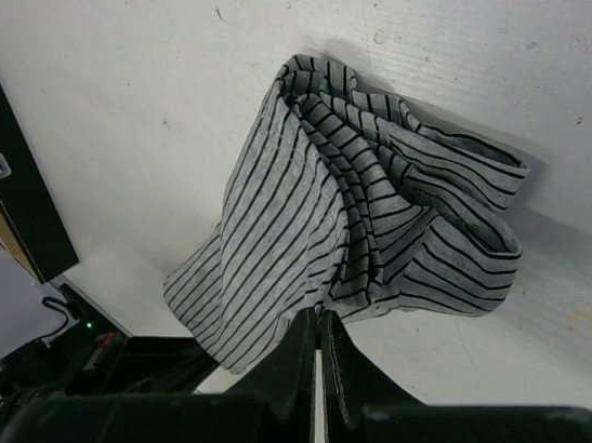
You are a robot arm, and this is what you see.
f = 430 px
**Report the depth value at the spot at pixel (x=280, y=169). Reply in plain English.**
The depth of the spot at pixel (x=280, y=169) is 17.1 cm.

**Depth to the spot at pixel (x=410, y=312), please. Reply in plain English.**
The spot at pixel (x=410, y=312) has a depth from the camera of 20.3 cm.

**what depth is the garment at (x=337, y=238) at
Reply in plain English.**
From where the picture was taken, the garment at (x=337, y=238) is about 15.2 cm away.

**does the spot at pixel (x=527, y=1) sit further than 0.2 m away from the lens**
Nope.

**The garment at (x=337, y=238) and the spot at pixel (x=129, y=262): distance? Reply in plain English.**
A string stretched from the garment at (x=337, y=238) to the spot at pixel (x=129, y=262) would measure 34.0 cm.

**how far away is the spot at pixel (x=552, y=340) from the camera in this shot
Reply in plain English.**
The spot at pixel (x=552, y=340) lies at roughly 15.9 cm from the camera.

